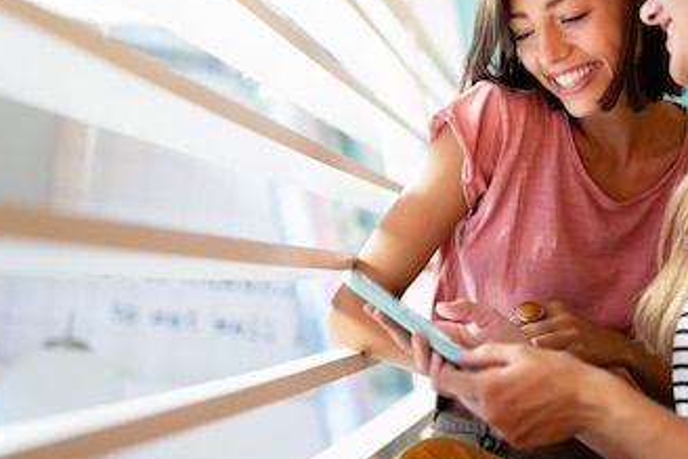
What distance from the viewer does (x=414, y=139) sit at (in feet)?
5.52

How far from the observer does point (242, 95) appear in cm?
331

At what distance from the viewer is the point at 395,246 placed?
4.14 ft

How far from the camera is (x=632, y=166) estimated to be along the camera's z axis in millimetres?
1410

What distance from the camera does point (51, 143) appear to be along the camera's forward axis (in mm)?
3528

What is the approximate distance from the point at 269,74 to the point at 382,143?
57 centimetres

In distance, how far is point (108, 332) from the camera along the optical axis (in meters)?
3.43

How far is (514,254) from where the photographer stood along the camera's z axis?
1351mm

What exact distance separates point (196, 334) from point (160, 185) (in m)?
0.48

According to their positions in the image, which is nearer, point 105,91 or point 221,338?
point 105,91

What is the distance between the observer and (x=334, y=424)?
108 inches

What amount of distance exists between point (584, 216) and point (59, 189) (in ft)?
8.15

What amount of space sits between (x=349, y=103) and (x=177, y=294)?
226cm

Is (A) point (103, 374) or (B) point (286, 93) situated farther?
(A) point (103, 374)

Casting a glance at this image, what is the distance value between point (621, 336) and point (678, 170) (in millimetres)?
291

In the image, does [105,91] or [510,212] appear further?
[510,212]

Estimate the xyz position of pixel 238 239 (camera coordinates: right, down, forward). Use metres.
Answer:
(-0.08, 0.01, 0.88)

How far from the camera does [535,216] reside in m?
1.35

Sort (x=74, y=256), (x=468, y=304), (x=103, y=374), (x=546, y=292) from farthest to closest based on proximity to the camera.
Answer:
(x=103, y=374) > (x=546, y=292) > (x=468, y=304) > (x=74, y=256)

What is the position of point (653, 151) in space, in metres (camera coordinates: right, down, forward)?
(0.41, -0.10, 1.42)

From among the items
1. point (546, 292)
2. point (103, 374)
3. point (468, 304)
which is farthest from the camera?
point (103, 374)

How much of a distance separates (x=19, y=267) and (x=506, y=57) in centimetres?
92

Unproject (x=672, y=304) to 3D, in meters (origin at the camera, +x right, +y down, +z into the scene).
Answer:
(0.34, 0.08, 1.10)
